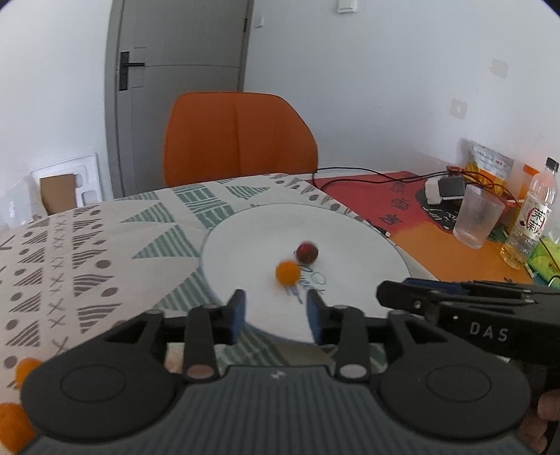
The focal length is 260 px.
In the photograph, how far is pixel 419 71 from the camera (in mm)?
624

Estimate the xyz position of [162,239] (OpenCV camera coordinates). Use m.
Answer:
(-0.139, 0.006, 0.294)

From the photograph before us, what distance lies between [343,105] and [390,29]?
38.3cm

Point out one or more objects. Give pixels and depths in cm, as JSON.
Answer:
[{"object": "chair", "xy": [238, 136], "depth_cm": 71.5}, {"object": "orange fruit", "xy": [287, 272], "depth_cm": 24.4}, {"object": "white plate", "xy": [350, 223], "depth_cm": 31.3}, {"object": "cloth", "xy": [87, 252], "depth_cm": 25.0}, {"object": "dark red fruit", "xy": [307, 252], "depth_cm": 27.2}]

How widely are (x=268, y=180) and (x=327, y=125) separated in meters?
0.693

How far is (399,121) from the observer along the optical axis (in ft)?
2.480

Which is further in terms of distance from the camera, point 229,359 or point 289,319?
point 289,319

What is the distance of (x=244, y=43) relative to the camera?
1324mm

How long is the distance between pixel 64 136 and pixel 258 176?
133.2 cm

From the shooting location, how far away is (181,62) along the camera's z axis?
119.8cm

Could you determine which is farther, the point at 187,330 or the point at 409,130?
the point at 409,130

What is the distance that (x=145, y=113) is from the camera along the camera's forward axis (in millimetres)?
1246

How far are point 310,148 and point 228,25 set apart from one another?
1.192 metres

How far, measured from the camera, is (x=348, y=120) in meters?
0.936

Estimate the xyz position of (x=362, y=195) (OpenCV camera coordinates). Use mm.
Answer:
(173, -78, 507)

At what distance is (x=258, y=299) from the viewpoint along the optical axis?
0.231m

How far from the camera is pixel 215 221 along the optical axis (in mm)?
341
